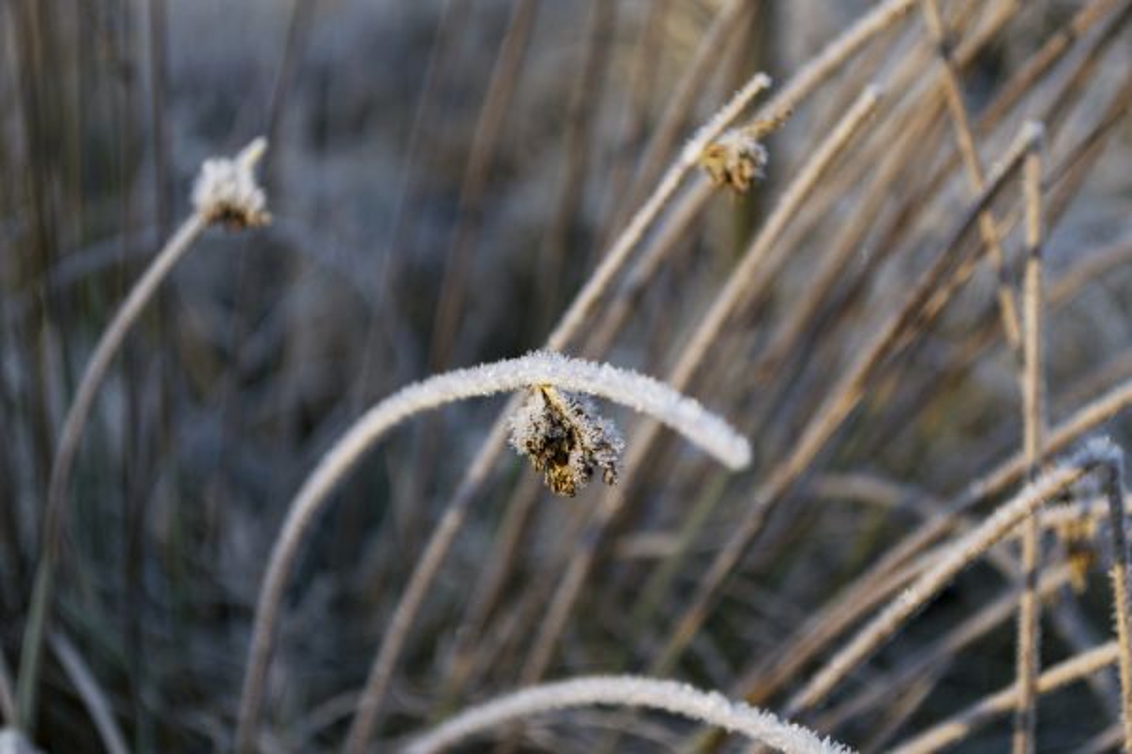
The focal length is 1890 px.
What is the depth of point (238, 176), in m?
0.32
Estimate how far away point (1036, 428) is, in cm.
33.9
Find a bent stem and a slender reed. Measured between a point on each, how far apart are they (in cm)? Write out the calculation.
Bent stem: pixel (89, 387), depth ≈ 34.5 cm
Slender reed: pixel (693, 362), depth ≈ 35.0 cm
Difference across the image ≈ 11.1 cm
Depth difference = 35.0 - 34.5 = 0.5 cm
Distance = sqrt(difference across the image^2 + depth difference^2) = sqrt(11.1^2 + 0.5^2) = 11.1 cm
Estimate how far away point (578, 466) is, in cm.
26.5
